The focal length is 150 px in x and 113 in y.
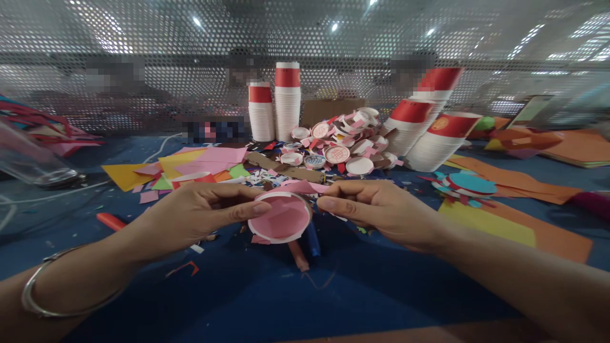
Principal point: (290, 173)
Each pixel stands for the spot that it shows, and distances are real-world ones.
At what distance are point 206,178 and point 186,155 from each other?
192 millimetres

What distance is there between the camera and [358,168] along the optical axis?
327 mm

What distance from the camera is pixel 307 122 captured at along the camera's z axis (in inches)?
18.54

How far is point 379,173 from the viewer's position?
0.337 meters

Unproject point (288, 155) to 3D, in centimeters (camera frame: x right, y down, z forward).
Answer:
(-0.5, -5.8, 38.0)

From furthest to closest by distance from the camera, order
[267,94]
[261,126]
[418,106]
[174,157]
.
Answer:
[261,126]
[267,94]
[174,157]
[418,106]

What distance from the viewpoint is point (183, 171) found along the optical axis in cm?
32.9

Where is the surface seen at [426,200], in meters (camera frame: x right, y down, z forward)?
(0.243, 0.065, 0.275)

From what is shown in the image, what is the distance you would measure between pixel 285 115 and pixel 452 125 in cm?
35.7

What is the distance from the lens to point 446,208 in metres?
0.259

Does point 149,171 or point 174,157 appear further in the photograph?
point 174,157

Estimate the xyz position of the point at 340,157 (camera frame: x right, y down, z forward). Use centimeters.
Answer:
(11.0, -4.5, 33.8)

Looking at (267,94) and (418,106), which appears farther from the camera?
(267,94)

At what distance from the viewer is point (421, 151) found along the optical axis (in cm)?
33.1

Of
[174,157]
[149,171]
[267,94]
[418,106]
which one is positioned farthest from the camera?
[267,94]

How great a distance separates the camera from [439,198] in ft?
0.918

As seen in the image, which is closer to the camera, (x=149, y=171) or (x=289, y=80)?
(x=149, y=171)

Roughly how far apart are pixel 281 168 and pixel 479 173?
461mm

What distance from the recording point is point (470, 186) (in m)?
0.266

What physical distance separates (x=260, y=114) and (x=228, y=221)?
0.398m

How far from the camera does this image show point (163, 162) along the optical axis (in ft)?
1.134

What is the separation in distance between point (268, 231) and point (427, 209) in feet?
0.523

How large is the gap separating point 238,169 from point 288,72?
311 mm
